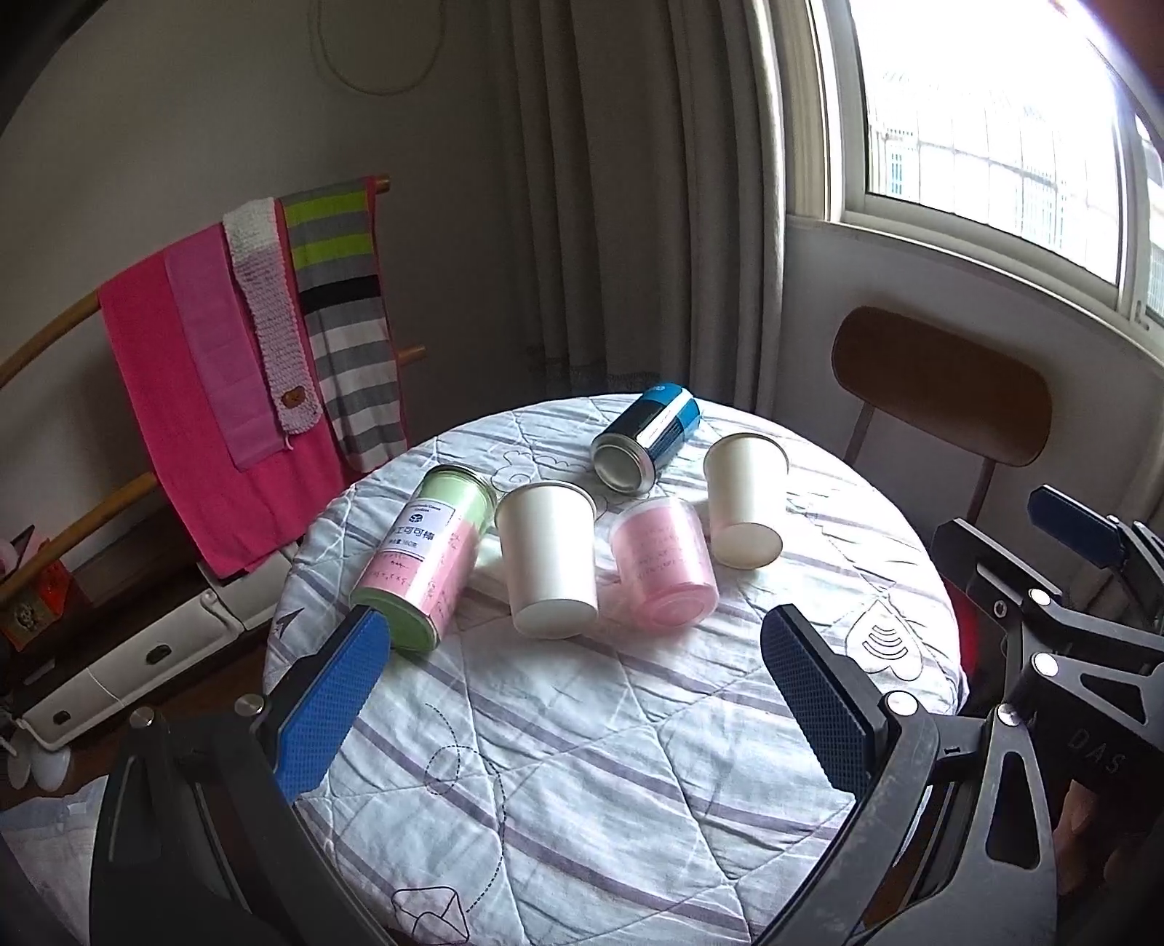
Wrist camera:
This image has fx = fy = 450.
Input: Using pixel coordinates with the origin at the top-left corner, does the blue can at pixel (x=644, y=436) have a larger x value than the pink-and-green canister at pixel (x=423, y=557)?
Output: yes
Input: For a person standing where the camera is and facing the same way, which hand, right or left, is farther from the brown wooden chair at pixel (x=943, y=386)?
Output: left
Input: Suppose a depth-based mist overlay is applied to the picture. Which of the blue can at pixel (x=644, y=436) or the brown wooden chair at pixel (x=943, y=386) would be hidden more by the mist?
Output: the brown wooden chair
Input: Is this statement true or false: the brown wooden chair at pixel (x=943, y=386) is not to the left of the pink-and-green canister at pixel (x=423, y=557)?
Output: true
